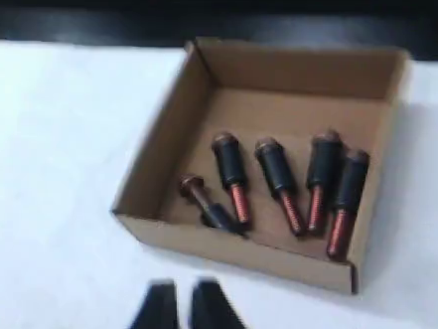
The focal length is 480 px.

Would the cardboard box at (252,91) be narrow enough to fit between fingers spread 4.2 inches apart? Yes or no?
No
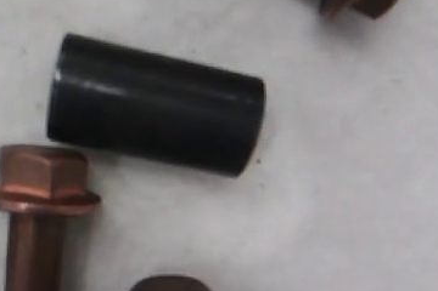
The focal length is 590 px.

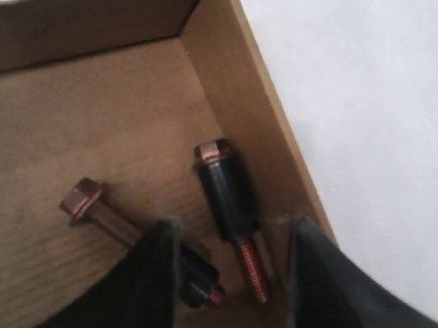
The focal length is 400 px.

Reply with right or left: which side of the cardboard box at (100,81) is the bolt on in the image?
right
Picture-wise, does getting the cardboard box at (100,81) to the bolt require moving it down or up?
down
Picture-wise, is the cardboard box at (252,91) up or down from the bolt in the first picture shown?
up
